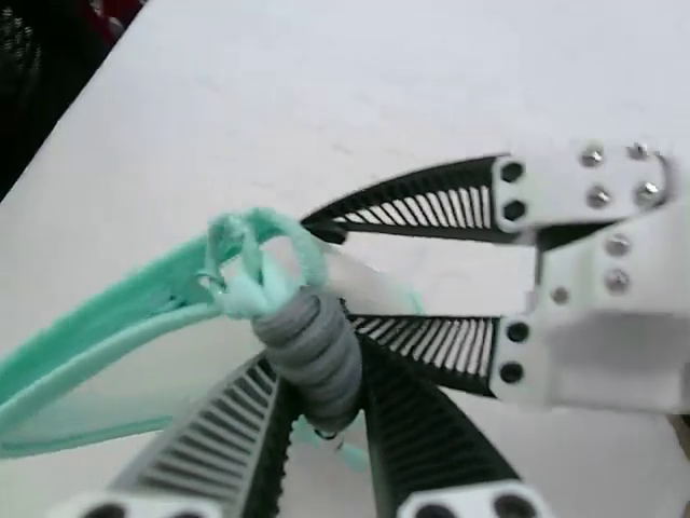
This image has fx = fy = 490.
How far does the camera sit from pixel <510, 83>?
36.5 centimetres
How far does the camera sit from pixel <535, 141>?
34.5 centimetres
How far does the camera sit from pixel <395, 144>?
37.4 centimetres
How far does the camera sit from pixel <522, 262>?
32.0 centimetres
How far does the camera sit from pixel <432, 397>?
9.8 centimetres
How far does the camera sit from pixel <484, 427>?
29.5 centimetres
